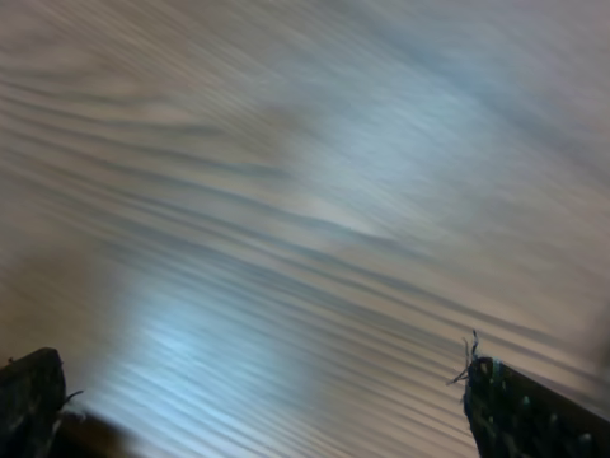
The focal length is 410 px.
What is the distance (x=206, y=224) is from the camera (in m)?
0.226

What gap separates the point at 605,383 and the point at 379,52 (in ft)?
0.741

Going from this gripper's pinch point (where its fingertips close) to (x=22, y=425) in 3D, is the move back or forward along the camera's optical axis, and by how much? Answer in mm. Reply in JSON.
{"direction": "back", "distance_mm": 18}

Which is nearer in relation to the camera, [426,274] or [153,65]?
[153,65]

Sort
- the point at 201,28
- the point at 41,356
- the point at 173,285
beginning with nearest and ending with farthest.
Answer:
the point at 41,356 < the point at 201,28 < the point at 173,285

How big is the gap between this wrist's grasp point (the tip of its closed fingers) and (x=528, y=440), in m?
0.052

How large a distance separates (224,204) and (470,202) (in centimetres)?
13.3

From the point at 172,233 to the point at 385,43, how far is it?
5.95 inches

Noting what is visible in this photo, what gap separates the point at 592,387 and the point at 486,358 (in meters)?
0.064

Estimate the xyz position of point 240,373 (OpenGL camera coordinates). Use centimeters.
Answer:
(-3.8, -8.5, -24.1)

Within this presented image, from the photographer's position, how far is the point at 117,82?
0.212 meters

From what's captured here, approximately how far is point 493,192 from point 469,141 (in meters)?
0.030

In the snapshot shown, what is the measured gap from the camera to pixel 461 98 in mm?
220

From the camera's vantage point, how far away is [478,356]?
244 millimetres

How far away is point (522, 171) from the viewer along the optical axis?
22.8cm

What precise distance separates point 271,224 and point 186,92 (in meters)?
0.084

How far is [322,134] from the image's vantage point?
0.221 meters

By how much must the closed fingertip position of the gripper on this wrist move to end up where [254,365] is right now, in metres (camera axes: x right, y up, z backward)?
(-0.021, -0.046, -0.145)

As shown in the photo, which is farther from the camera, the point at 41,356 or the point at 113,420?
the point at 113,420

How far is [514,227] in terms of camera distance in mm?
233

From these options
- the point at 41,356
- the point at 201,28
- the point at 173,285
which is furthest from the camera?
the point at 173,285

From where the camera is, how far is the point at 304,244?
230 mm

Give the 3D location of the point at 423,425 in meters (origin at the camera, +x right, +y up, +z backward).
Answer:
(0.070, -0.117, -0.250)

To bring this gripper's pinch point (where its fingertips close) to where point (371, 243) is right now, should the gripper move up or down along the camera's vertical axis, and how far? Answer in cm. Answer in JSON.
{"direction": "up", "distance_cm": 2.6}

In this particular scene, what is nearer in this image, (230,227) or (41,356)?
(41,356)

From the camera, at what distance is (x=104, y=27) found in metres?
0.207

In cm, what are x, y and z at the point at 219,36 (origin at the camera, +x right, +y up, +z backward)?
(-4.5, 10.0, -21.1)
